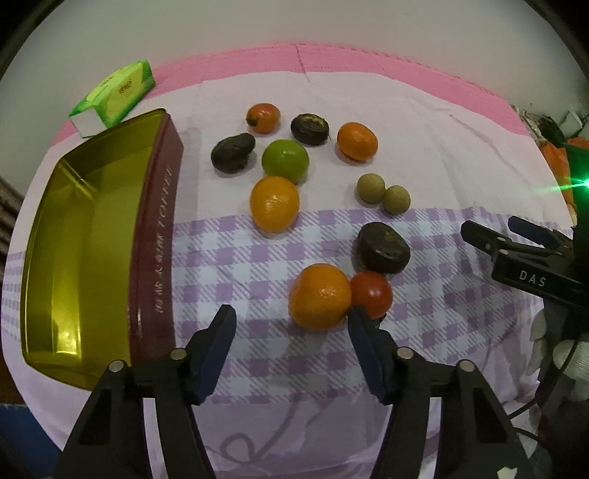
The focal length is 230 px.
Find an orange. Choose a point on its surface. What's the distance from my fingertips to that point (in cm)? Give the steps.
Where the fingertips would meet: pixel (292, 308), depth ≈ 13.1 cm
Orange: pixel (320, 300), depth ≈ 11.8 cm
Ahead = object depth - fingertip depth = 11.8 - 13.1 = -1.3 cm
Right of the fingertips ≈ 1.5 cm
Down from the fingertips ≈ -0.8 cm
Distance = √(ahead² + right² + down²) = √((-1.3)² + 1.5² + (-0.8)²) = 2.1 cm
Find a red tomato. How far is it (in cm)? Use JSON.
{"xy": [371, 288], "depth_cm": 13.0}
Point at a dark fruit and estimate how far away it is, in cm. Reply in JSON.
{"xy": [230, 153], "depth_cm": 16.7}
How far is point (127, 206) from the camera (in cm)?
17.3
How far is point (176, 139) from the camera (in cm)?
18.1
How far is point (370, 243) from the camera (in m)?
0.141
